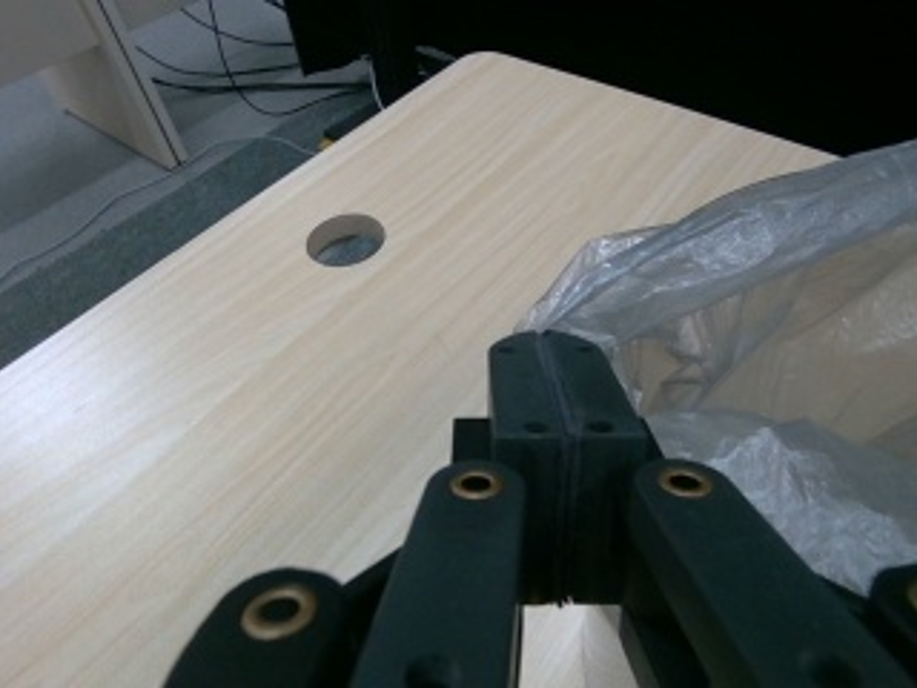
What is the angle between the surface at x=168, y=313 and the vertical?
Approx. 90°.
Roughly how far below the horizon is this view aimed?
Approx. 50°.
